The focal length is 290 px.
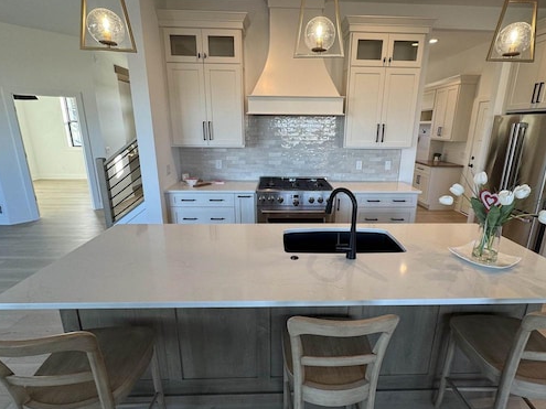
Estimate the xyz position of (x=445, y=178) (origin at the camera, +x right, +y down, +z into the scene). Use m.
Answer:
(3.34, -0.52, 5.36)

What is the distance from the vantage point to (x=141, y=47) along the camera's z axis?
2.71 m

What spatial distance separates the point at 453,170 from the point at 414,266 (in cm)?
480

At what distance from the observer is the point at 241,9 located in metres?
3.35

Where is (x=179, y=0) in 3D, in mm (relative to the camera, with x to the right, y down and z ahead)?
(-1048, -2320, 3305)

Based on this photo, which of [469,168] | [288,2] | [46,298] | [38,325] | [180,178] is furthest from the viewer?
[469,168]

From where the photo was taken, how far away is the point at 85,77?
523 centimetres

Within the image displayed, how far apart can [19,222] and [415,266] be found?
584 cm

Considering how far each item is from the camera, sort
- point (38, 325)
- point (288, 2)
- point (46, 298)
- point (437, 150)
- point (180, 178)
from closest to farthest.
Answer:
1. point (46, 298)
2. point (38, 325)
3. point (288, 2)
4. point (180, 178)
5. point (437, 150)

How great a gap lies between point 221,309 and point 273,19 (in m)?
3.03

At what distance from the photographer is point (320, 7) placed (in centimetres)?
273

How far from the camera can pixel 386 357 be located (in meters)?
1.67

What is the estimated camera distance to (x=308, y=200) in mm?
3160

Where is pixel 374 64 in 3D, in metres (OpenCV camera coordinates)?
(1.15, -1.57, 3.14)

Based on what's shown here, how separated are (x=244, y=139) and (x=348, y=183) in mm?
1417

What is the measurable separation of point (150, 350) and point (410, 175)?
11.2ft

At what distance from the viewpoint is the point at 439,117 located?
5618 mm

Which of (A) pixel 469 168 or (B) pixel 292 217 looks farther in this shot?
(A) pixel 469 168

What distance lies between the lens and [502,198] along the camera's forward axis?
4.26 feet

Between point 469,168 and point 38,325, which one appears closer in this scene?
point 38,325

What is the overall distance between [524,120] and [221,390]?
12.6 ft

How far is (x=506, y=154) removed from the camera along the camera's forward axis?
10.3 feet

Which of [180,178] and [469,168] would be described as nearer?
[180,178]
